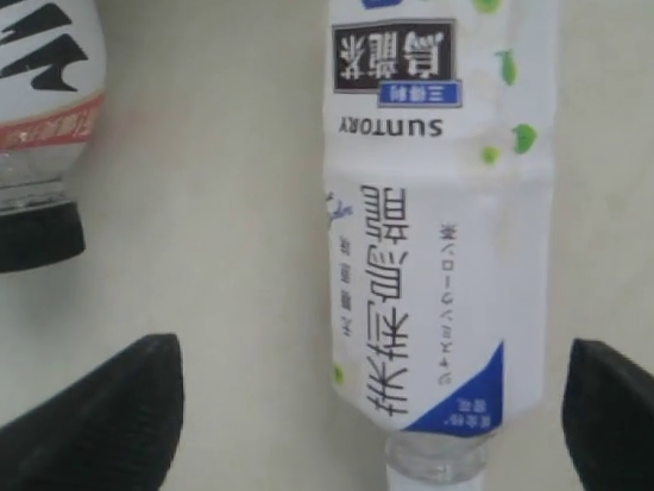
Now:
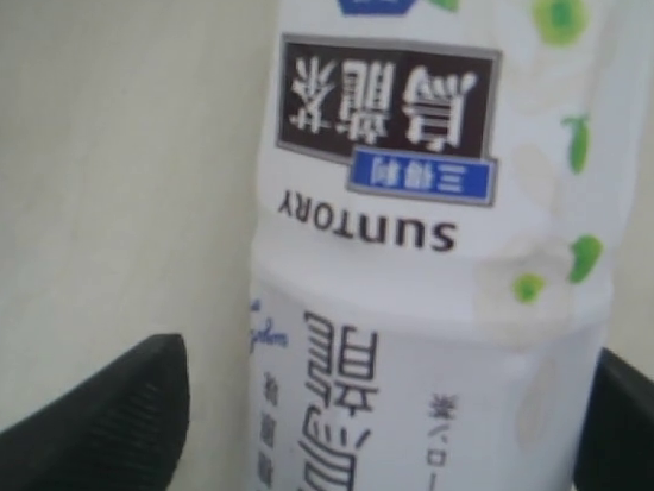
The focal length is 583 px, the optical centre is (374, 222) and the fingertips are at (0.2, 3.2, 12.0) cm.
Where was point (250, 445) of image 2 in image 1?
[334, 292]
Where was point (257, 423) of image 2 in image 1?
[338, 273]
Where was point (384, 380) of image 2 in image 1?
[411, 219]
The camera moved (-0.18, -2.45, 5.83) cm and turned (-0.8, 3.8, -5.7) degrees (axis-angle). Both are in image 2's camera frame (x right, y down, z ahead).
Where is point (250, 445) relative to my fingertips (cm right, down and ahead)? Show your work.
Same point in image 1: (334, 292)
Lens distortion: small
Corrected for the turn = (334, 292) rotated by (0.8, -3.8, 5.7) degrees = (289, 278)
Parallax in y = 278 - 445 = -167 px
Pixels from centre = 278 - 222 = 56 px
Depth = (focal length * move down - pixels from centre * move ahead) / parallax = (583 * (-2.45) - 56 * 5.83) / (-167) = (-1428.35 - 326.48) / (-167) = -1754.83 / (-167) = 10.5 cm
Right of the camera = (x - centre x) * depth / focal length = (250 - 374) * 10.5 / 583 = -2.2 cm
Down from the camera = (y - centre y) * depth / focal length = (445 - 222) * 10.5 / 583 = 4.0 cm
From the fingertips = (right, down, depth) - fingertips = (-2.2, 4.0, 10.5) - (0.2, 3.2, 12.0) = (-2.4, 0.8, -1.5) cm
Between the fingers? maybe
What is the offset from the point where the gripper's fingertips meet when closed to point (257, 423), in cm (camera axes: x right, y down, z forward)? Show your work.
Same point in image 1: (338, 273)
Lens distortion: small
Corrected for the turn = (338, 273) rotated by (0.8, -3.8, 5.7) degrees = (295, 259)
Parallax in y = 259 - 423 = -164 px
Pixels from centre = 259 - 222 = 37 px
Depth = (focal length * move down - pixels from centre * move ahead) / parallax = (583 * (-2.45) - 37 * 5.83) / (-164) = (-1428.35 - 215.71) / (-164) = -1644.06 / (-164) = 10.0 cm
Right of the camera = (x - centre x) * depth / focal length = (257 - 374) * 10.0 / 583 = -2.0 cm
Down from the camera = (y - centre y) * depth / focal length = (423 - 222) * 10.0 / 583 = 3.4 cm
From the fingertips = (right, down, depth) - fingertips = (-2.0, 3.4, 10.0) - (0.2, 3.2, 12.0) = (-2.2, 0.2, -2.0) cm
Between the fingers? maybe
